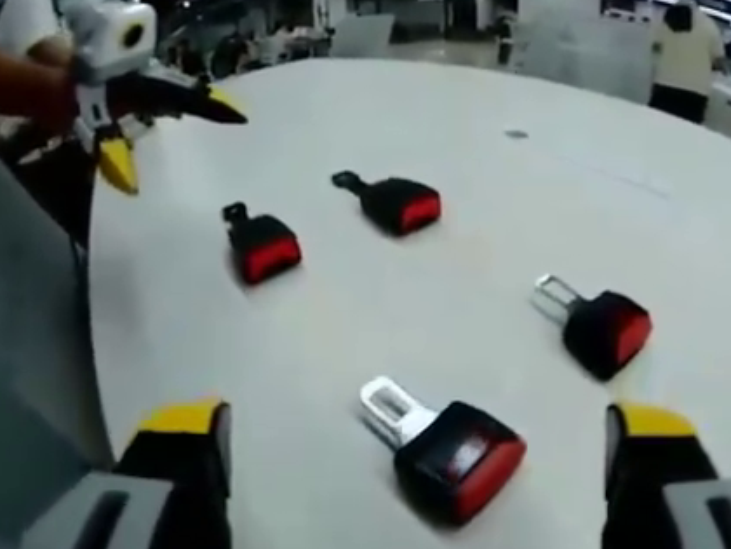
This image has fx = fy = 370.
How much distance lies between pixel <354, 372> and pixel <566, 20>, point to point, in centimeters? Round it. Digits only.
146
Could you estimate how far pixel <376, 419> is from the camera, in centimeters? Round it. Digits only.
19
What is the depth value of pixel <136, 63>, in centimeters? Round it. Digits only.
25
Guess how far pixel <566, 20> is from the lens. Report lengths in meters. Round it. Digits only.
0.97
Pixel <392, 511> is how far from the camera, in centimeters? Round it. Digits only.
15
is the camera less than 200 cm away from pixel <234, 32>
No
